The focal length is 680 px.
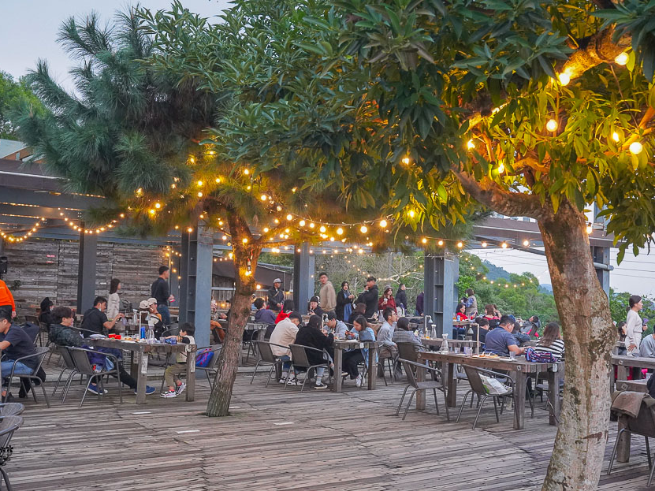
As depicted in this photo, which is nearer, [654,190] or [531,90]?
[531,90]

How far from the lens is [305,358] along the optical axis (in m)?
10.00

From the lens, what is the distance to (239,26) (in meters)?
5.03

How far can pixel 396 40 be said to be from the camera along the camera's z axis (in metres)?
2.39

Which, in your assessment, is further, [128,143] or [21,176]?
[21,176]

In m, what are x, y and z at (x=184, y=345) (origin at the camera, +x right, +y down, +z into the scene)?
(-1.86, 1.31, 8.82)

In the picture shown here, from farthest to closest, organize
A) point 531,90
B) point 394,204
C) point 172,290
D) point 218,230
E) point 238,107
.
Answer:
point 172,290 → point 218,230 → point 238,107 → point 394,204 → point 531,90

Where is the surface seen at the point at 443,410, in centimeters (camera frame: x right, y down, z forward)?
(150, 214, 884)

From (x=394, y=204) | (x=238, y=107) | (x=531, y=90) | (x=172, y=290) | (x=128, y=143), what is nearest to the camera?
(x=531, y=90)

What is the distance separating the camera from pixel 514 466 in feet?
19.5

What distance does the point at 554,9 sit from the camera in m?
2.86

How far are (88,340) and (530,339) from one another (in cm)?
734

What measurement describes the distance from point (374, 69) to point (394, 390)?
324 inches

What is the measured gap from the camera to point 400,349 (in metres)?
9.69

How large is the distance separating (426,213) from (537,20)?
72.6 inches

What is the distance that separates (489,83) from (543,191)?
1.22m

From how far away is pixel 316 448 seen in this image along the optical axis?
20.8 feet

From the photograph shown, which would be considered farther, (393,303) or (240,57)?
(393,303)

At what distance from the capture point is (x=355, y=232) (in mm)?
9158

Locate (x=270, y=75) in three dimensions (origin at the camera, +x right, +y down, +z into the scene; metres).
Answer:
(-0.32, -0.97, 3.84)

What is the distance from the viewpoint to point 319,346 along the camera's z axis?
1027 centimetres

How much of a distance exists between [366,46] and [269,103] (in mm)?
1414

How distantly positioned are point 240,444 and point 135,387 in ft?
12.0
